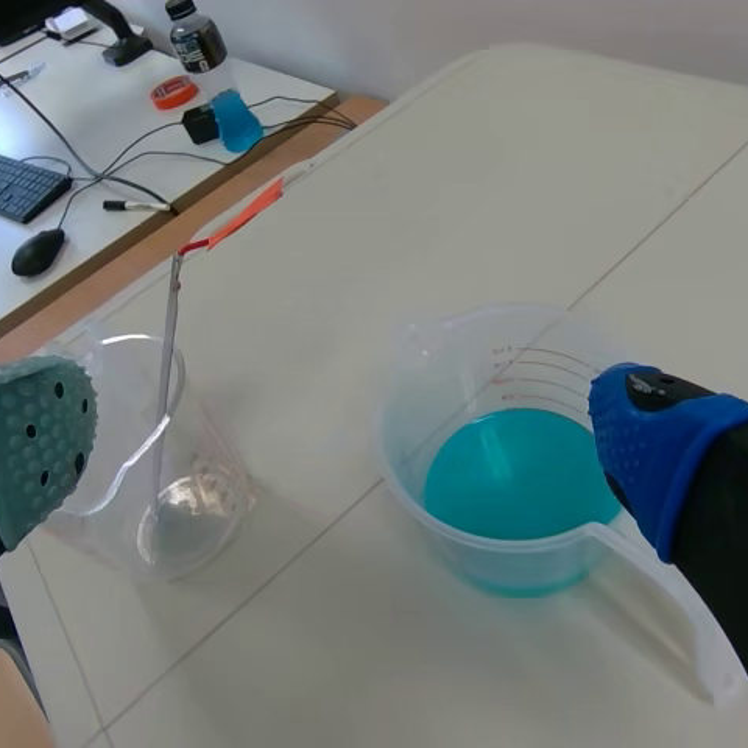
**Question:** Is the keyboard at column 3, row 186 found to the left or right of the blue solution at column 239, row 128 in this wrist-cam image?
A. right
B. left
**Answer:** B

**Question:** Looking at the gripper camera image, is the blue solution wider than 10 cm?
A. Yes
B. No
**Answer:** B

